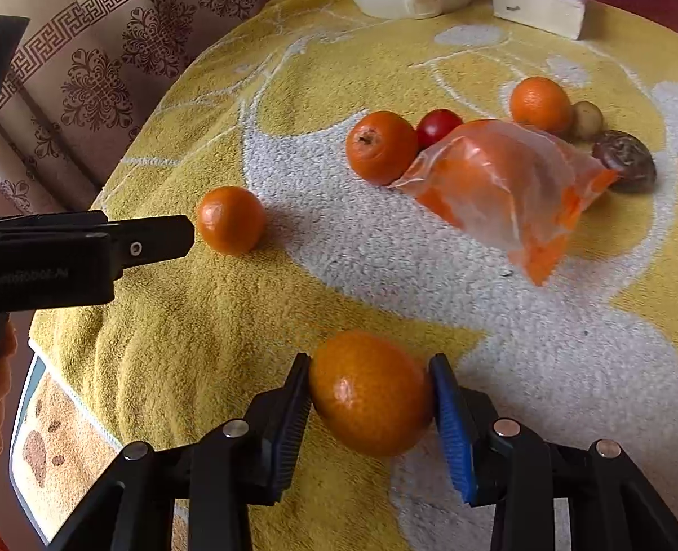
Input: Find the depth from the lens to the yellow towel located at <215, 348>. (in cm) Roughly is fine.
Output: 17
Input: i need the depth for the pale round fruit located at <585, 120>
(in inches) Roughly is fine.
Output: 6
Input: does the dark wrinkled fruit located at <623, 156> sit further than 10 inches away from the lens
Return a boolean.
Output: False
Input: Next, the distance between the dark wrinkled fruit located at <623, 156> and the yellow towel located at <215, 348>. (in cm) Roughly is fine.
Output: 24
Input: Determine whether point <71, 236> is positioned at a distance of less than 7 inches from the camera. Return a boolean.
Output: True
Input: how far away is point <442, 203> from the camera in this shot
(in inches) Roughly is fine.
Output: 6
